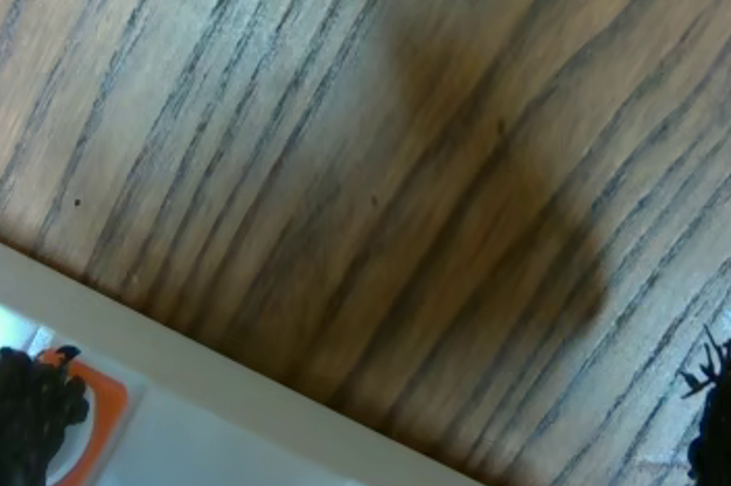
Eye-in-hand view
Operator: Estimate how far the strip at (187, 385) sits to the left or right of the gripper tips. Round it.
Robot: From here, 0.03 m to the left.
Operator: In the approach direction, what's the distance between the fingertips and the strip at (187, 385)? Round it.
Robot: Around 0.01 m to go.
Operator: Fingertips: closer than 0.03 m to the orange-red switch at (100, 395)? True or false?
Robot: false
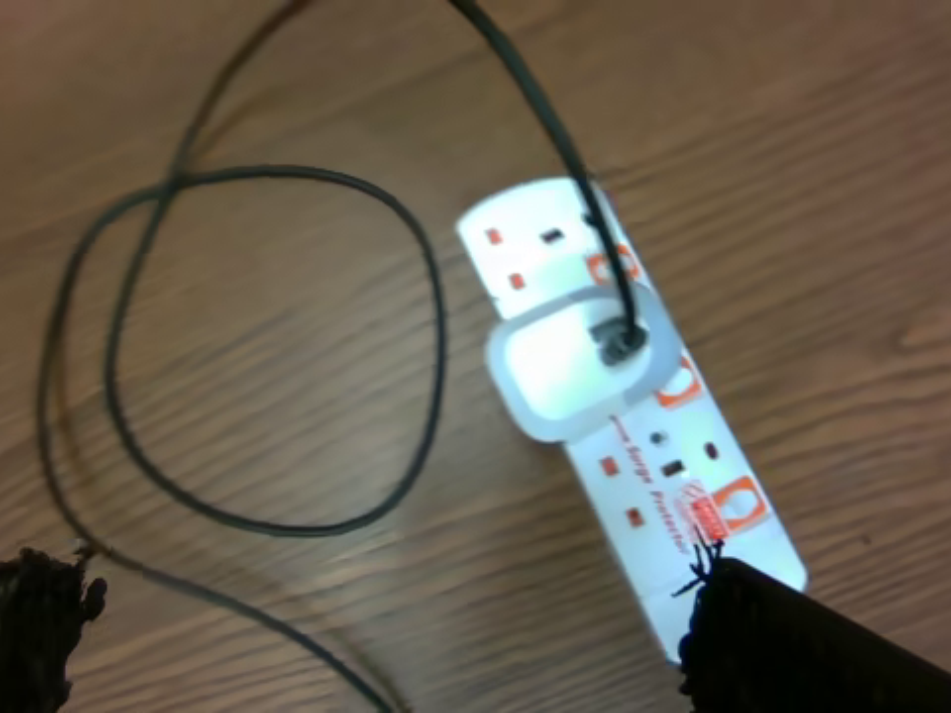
Operator: Estimate how far the white adapter at (575, 371) sits to the left or right of the gripper tips. Round it.
Robot: From here, 0.07 m to the right.
Operator: In the approach direction, what's the distance between the fingertips and the socket at (658, 460)? Round it.
Robot: Around 0.15 m to go.
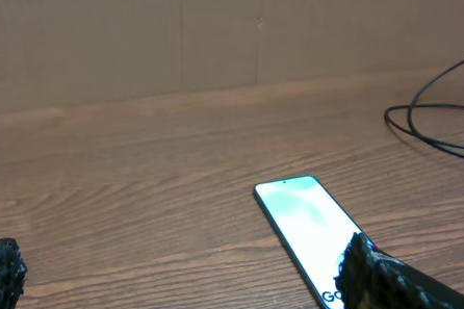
Operator: Estimate how far the phone sits to the left or right of the gripper tips. Round it.
Robot: From here, 0.11 m to the right.
Operator: In the approach direction, what's the distance between the fingertips and the phone? Round it.
Robot: Around 0.18 m to go.
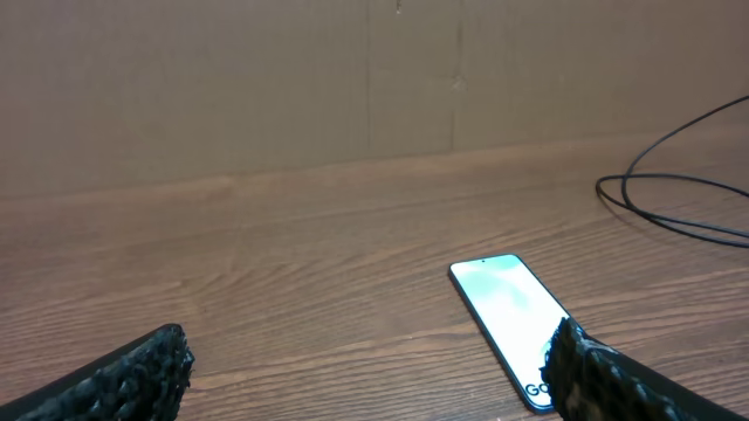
Operator: Estimate how far the phone sits to the left or right of the gripper tips. Round it.
Robot: From here, 0.11 m to the right.
Operator: In the approach direction, what's the distance between the fingertips and the phone? Round it.
Robot: Around 0.18 m to go.
